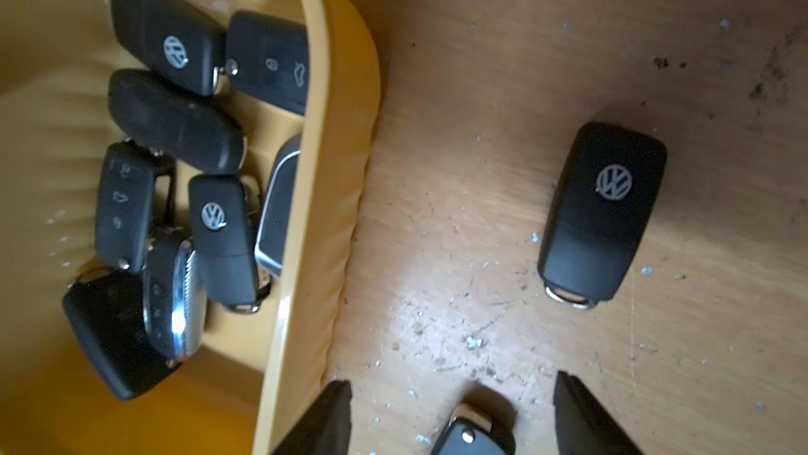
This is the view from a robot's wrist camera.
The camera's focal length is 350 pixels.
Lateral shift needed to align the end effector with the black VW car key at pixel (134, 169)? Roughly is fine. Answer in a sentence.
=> To be in line with the black VW car key at pixel (134, 169), the fingertips should slide 16 centimetres left.
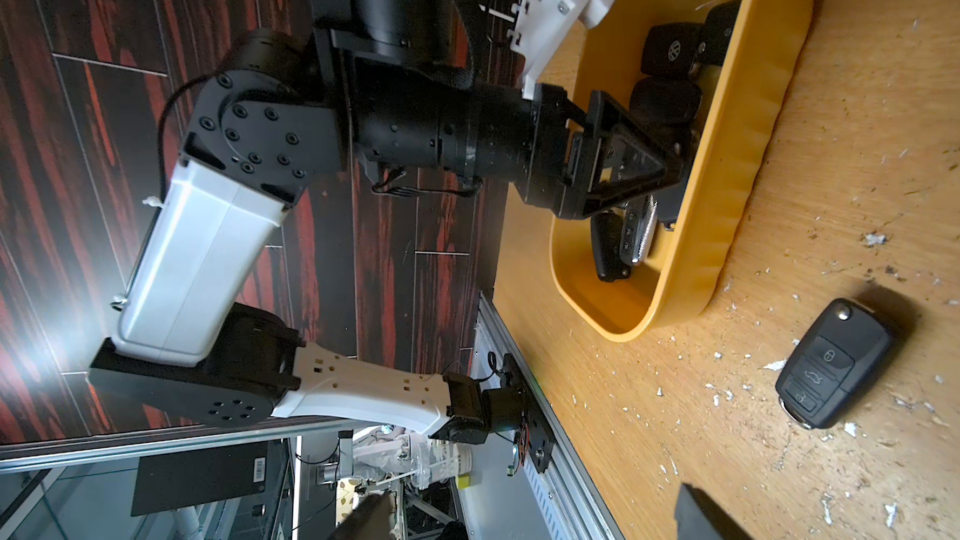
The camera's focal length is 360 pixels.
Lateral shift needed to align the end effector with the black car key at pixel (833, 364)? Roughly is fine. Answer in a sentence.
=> To be in line with the black car key at pixel (833, 364), the fingertips should slide 15 centimetres right.
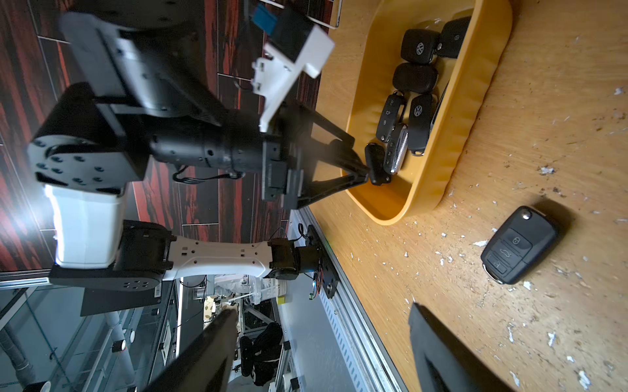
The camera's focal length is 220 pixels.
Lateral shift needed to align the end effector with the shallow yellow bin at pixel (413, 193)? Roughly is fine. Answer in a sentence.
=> To be in line with the shallow yellow bin at pixel (413, 193), the fingertips should slide 9 centimetres right.
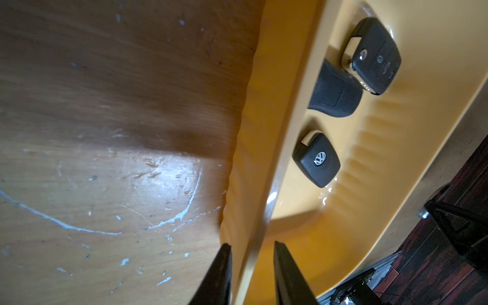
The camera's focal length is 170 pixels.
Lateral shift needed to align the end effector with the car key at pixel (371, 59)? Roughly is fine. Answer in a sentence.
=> To be in line with the car key at pixel (371, 59), the fingertips should slide 9 centimetres right.
